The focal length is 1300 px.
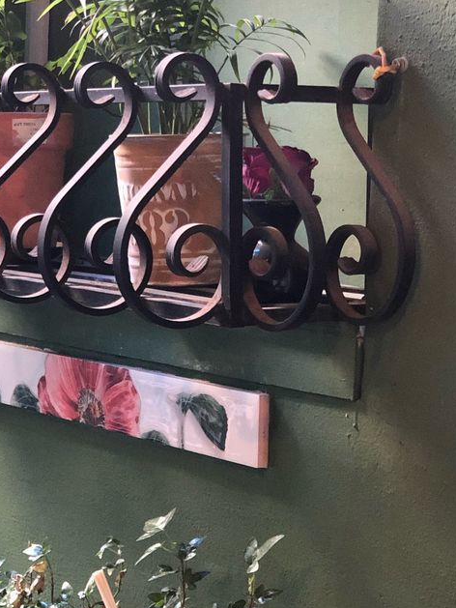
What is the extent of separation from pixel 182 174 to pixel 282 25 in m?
0.21

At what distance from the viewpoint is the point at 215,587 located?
1203 mm

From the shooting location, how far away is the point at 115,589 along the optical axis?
1.28m

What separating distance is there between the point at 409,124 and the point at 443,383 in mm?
201

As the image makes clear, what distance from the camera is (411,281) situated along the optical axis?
3.31 ft

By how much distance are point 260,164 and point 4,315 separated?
1.58ft

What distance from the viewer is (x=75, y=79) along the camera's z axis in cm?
105

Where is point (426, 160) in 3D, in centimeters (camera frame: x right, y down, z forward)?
(15, -11, 100)

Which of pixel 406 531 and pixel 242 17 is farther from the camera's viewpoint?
pixel 242 17

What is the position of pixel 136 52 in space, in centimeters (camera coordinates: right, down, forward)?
(-8, -22, 116)

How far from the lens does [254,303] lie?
968 millimetres

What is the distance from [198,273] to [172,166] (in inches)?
3.3

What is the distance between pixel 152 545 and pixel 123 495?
0.31ft

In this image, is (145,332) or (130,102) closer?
(130,102)

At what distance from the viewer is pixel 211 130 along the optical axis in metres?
0.97

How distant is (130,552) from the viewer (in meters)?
1.31

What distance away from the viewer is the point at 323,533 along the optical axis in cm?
109

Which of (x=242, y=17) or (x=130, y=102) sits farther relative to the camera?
(x=242, y=17)

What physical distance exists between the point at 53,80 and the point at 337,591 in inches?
19.5

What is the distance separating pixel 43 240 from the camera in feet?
3.51

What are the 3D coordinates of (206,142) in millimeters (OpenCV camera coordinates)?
(-18, -133, 1081)
